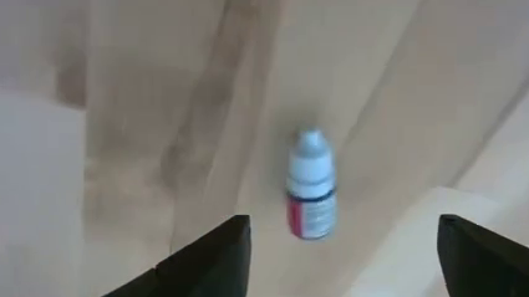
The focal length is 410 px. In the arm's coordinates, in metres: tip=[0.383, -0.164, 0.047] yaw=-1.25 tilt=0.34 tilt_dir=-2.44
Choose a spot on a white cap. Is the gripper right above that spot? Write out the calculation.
White cap: at (310, 178)
Going straight down, the gripper lands at: (332, 151)
Error right in the picture ≈ -0.008 m
Error up in the picture ≈ -0.007 m
Picture right, in the arm's axes = (cos(yaw), sin(yaw)) = (cos(-1.25), sin(-1.25)) = (0.315, -0.949)
Picture up, in the arm's axes = (-sin(yaw), cos(yaw)) = (0.949, 0.315)
Move = error right × picture right + error up × picture up = -0.008 × (0.315, -0.949) + (-0.007) × (0.949, 0.315) = (-0.009, 0.005) m
New position = tip + move = (0.383, -0.164) + (-0.009, 0.005) = (0.374, -0.159) m
Distance to move = √((-0.009)² + 0.005²) = 0.010 m
Lined up (within 0.02 m)? 0.010 < 0.02, so yes
